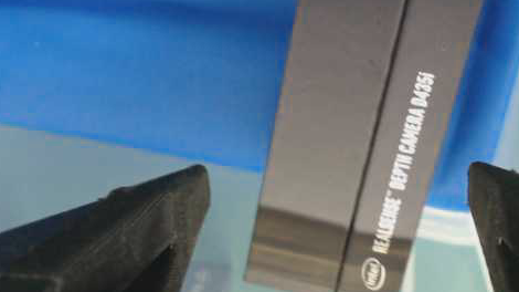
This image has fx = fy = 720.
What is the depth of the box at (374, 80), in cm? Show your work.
Real size ≈ 5.1 cm
Opposite edges: (287, 59), (454, 100)
Apparent size = √((454 − 287)² + (100 − 59)²) = 172 px
Depth = focal length × real size ÷ apparent size = 720 × 5.1 ÷ 172 = 21.3 cm
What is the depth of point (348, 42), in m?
0.209
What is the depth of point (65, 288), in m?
0.095
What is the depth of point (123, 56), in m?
0.301
